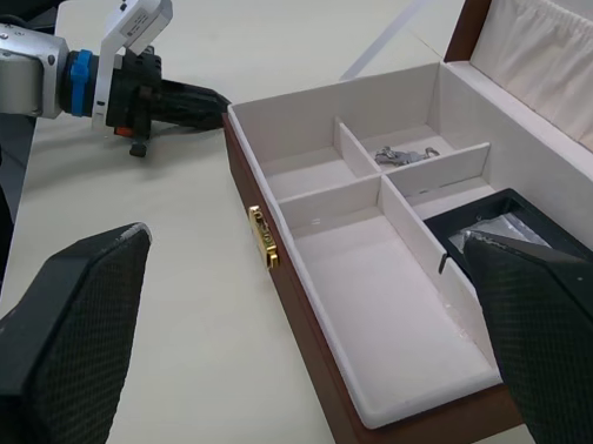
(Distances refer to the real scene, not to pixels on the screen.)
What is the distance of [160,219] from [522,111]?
0.822 ft

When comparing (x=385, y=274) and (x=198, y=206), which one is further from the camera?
(x=198, y=206)

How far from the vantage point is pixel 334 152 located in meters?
0.342

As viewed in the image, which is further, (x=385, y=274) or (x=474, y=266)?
(x=385, y=274)

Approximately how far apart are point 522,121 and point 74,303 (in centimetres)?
28.2

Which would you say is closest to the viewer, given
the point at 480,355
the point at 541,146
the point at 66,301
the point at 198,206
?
the point at 66,301

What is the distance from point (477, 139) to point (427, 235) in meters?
0.100

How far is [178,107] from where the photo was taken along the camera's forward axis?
366mm

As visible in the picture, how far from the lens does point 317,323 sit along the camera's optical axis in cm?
19.7

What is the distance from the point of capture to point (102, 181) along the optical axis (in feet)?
1.151

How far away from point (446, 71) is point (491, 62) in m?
0.030

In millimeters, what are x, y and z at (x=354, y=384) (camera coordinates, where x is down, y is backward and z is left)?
(60, -172, -21)

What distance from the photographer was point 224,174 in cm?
35.2

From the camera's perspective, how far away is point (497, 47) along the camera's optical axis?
31.5cm

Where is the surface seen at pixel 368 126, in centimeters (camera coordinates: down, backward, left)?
(-7.2, -34.5, -5.4)

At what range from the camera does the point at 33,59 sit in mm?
314

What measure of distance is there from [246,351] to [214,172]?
0.515ft

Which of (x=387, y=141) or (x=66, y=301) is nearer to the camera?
(x=66, y=301)

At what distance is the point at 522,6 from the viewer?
0.293 meters

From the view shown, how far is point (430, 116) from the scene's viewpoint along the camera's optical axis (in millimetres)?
353

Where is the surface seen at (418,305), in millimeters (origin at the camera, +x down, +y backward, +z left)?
(45, -252, -65)

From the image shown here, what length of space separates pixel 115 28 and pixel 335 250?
0.724 ft

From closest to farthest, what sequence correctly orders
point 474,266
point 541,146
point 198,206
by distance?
point 474,266 → point 541,146 → point 198,206
